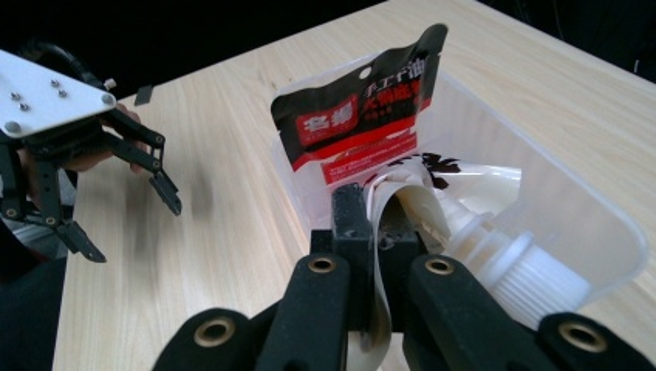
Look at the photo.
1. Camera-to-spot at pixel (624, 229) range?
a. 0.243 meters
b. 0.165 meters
b
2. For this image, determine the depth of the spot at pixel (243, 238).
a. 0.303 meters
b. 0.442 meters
a
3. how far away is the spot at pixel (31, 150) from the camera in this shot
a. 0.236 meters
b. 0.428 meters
a
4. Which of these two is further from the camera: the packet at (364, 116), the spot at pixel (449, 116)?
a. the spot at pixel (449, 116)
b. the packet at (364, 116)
a
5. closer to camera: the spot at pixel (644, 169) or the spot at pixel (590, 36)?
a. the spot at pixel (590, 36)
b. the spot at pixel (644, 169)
b
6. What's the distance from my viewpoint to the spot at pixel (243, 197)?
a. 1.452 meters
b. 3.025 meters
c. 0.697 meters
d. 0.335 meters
d
